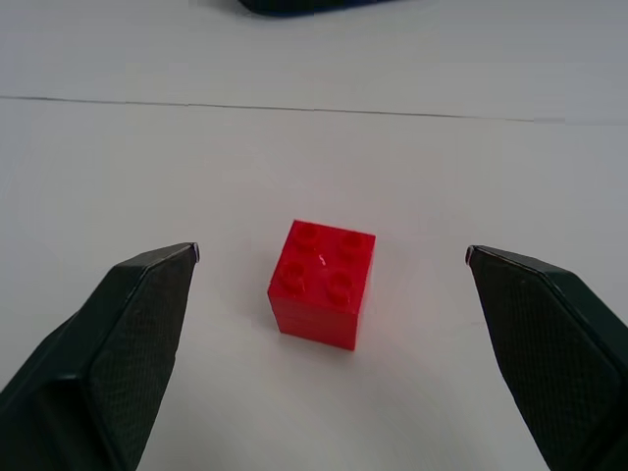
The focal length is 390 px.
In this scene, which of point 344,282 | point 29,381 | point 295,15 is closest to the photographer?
point 29,381

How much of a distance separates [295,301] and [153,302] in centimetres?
5.7

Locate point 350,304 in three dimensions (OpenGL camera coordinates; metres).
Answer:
(0.013, -0.022, -0.121)

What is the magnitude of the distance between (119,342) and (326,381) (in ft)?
0.30

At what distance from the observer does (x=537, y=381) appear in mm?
71

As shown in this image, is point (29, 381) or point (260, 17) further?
point (260, 17)

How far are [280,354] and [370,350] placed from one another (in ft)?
0.11

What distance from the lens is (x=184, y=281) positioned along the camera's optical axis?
3.59 inches

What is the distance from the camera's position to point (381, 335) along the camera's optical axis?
0.471 ft

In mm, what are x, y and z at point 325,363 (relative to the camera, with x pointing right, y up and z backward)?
(6, -47, -141)

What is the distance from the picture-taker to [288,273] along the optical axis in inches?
4.98

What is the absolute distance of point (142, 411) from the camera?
2.70 inches

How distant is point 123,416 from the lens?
62mm

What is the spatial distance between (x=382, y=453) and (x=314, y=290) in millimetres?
53

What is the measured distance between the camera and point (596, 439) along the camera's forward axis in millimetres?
58

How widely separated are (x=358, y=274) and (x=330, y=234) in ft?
0.06

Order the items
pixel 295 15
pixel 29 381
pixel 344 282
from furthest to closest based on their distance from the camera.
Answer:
pixel 295 15 → pixel 344 282 → pixel 29 381

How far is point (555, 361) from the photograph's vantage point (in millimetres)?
66

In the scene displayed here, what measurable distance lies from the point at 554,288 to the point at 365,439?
0.266ft

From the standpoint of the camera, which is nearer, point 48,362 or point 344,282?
point 48,362

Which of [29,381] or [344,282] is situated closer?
[29,381]

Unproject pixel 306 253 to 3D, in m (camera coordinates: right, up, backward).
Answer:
(-0.001, -0.006, -0.131)

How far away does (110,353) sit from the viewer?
0.192 feet
